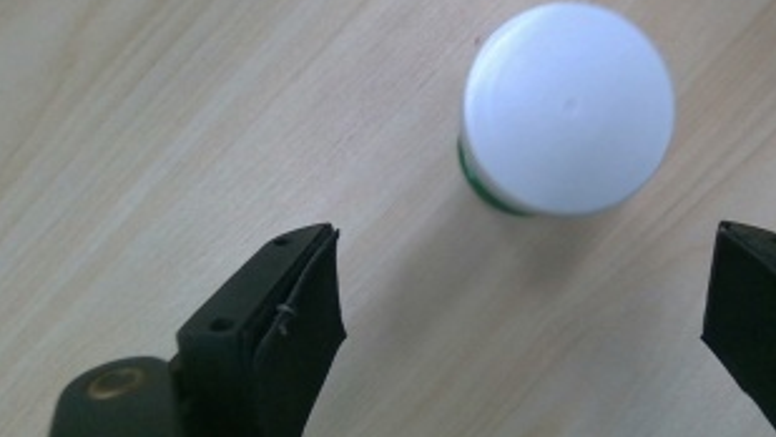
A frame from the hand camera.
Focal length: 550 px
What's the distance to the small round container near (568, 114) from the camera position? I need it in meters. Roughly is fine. 0.09 m
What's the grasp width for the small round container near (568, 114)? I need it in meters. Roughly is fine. 0.03 m
